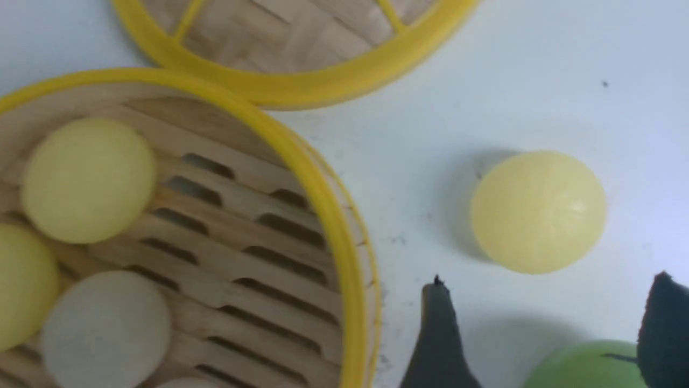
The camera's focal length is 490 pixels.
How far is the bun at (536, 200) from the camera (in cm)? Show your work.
Physical size ≈ 5.1 cm
Edge pixels: (528, 152), (548, 273)
Size in pixels = √((548 − 528)² + (273 − 152)²) = 123 px
Distance from the camera = focal length × physical size ÷ size in pixels = 490 × 5.1 ÷ 123 = 20.3 cm
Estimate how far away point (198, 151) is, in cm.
23.3
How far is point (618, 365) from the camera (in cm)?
17.4
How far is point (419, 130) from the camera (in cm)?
24.9
